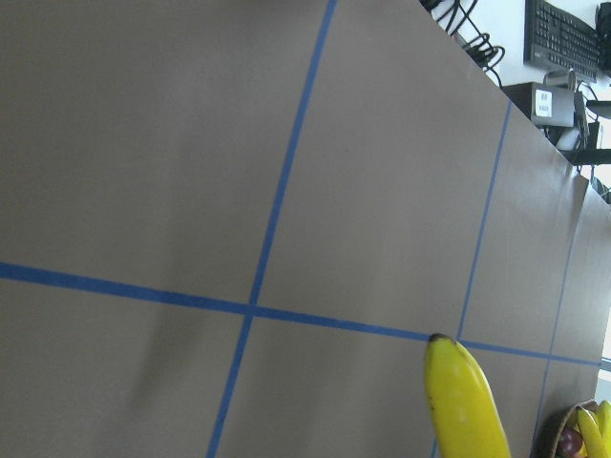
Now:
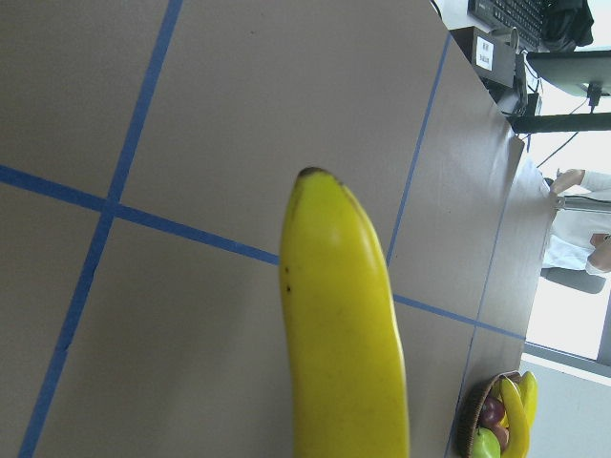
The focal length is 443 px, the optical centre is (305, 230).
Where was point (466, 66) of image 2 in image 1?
[527, 124]
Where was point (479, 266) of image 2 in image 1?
[550, 303]
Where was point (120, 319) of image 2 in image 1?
[259, 394]
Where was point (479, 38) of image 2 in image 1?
[537, 91]
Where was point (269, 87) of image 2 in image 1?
[360, 189]
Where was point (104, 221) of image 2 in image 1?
[247, 321]
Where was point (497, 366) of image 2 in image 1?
[573, 395]
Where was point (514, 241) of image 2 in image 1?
[583, 273]
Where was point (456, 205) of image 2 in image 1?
[524, 251]
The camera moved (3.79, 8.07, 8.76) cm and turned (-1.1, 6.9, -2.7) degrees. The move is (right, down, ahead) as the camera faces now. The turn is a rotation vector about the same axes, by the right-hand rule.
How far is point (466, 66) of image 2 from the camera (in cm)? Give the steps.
In image 1: (527, 124)
Lens distortion: small
With the camera's turn undone = (527, 124) rotated by (1.1, -6.9, 2.7) degrees = (469, 130)
Shift in y = 130 - 66 = 64 px
Pixels from centre = 130 - 230 = -100 px
Depth = (focal length × move down - pixels from centre × move ahead) / shift = (443 × 8.07 - (-100) × 8.76) / 64 = (3575.01 - (-876)) / 64 = 4451.01 / 64 = 69.5 cm
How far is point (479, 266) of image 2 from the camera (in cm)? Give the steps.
In image 1: (550, 303)
Lens distortion: small
With the camera's turn undone = (550, 303) rotated by (1.1, -6.9, 2.7) degrees = (481, 300)
Shift in y = 300 - 266 = 34 px
Pixels from centre = 300 - 230 = 70 px
Depth = (focal length × move down - pixels from centre × move ahead) / shift = (443 × 8.07 - 70 × 8.76) / 34 = (3575.01 - 613.2) / 34 = 2961.81 / 34 = 87.1 cm
